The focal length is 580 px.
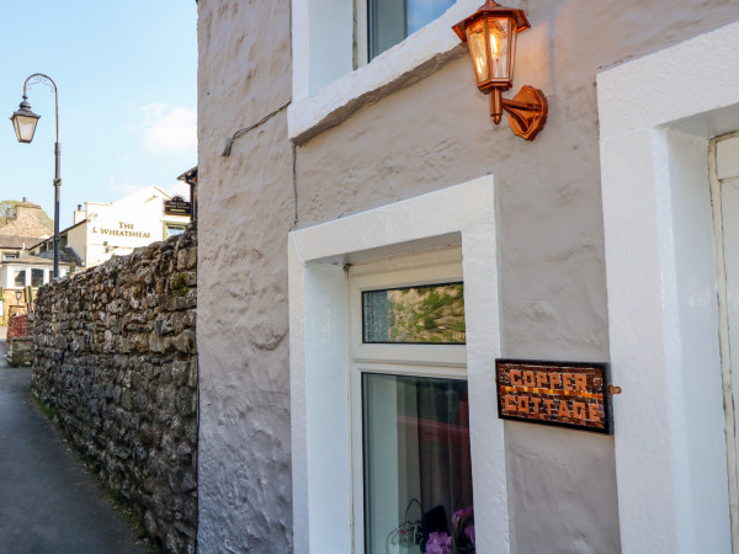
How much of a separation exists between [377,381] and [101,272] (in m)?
4.64

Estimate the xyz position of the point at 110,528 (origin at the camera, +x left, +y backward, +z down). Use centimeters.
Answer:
(224, -502, 218)

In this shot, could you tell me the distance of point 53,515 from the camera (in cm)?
532

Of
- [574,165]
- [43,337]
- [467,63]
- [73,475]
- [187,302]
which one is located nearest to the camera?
[574,165]

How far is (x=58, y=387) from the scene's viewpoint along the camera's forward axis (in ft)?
27.9

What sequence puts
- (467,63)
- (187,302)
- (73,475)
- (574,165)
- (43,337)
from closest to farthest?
(574,165), (467,63), (187,302), (73,475), (43,337)

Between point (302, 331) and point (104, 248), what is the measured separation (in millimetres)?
30354

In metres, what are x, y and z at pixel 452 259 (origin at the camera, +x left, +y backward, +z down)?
(-0.36, -2.52, -0.08)

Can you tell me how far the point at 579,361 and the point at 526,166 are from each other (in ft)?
2.23

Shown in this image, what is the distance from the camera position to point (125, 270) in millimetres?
5645

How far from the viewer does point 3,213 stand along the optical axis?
4638cm

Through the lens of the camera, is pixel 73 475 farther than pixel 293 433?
Yes

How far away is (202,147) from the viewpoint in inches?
164

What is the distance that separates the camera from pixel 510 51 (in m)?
1.93

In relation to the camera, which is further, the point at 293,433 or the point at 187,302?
the point at 187,302

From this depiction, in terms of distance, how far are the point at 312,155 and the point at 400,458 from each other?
1.63 m

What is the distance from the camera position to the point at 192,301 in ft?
13.7

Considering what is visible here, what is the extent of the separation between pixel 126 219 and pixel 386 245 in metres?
31.2

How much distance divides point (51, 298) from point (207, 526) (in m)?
7.07

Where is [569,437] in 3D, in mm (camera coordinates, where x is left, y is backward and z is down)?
(-634, -1837, 509)

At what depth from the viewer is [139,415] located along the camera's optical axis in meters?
5.10

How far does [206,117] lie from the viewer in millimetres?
4141

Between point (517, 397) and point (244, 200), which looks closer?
point (517, 397)
